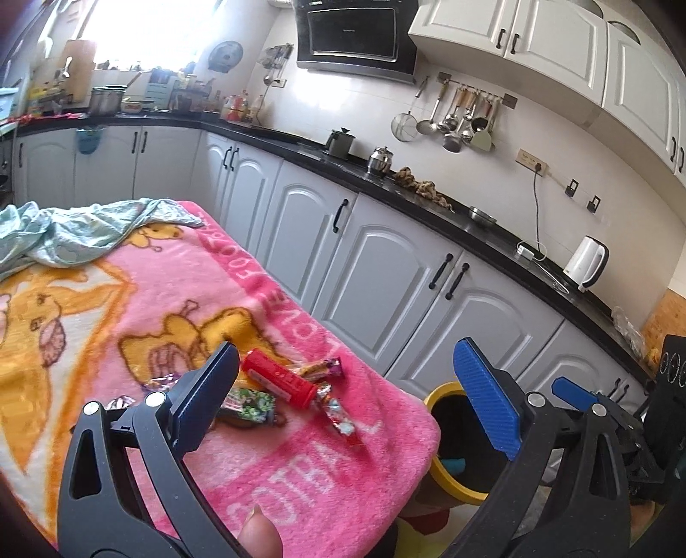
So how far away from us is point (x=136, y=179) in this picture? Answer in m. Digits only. 1.139
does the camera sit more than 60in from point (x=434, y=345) Nope
